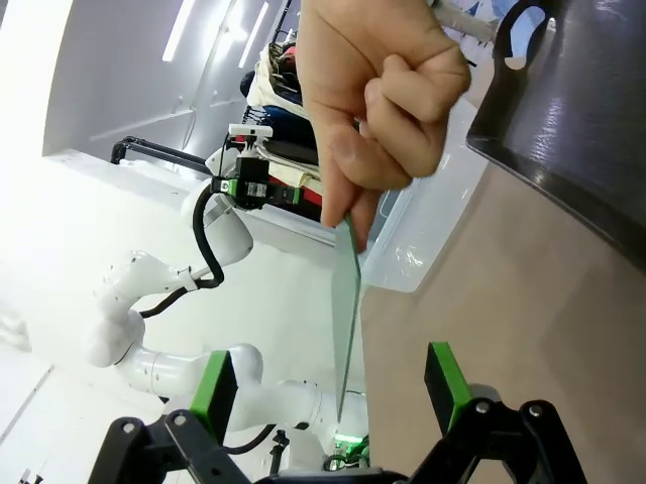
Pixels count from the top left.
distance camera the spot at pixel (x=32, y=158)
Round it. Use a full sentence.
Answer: The distance between the lens and the spot at pixel (x=32, y=158) is 162 cm.
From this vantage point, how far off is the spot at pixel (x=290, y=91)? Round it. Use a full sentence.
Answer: The spot at pixel (x=290, y=91) has a depth from the camera of 156 cm.
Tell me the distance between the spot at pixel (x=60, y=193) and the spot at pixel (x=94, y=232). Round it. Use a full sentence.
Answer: In the real scene, the spot at pixel (x=60, y=193) and the spot at pixel (x=94, y=232) are separated by 33 cm, point to point.
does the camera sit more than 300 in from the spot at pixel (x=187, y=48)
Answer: No.
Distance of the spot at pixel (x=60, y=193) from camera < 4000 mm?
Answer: Yes.
